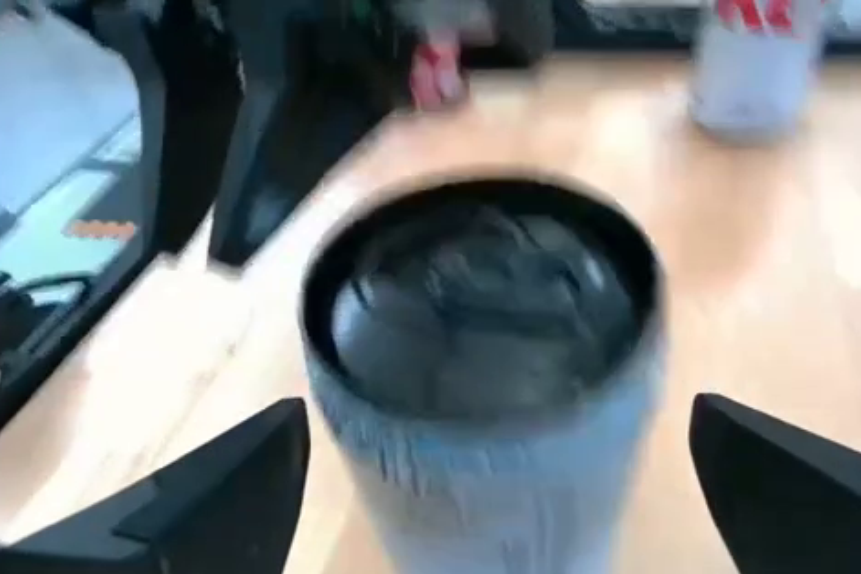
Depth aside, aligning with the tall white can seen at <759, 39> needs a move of 169mm to the right and 92mm up.
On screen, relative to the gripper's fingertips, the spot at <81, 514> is lower.
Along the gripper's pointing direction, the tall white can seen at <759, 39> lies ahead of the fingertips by 271mm.
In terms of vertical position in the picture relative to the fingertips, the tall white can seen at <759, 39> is further up.
